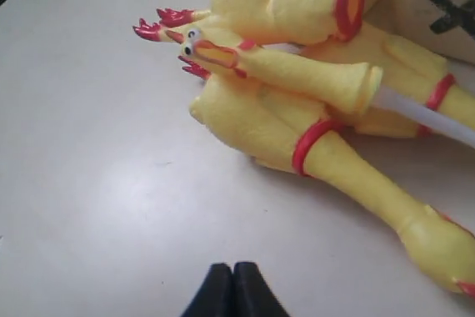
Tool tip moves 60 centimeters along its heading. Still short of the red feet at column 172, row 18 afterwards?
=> no
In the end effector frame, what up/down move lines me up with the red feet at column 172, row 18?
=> up 8.2 centimeters
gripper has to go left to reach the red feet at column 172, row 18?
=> yes
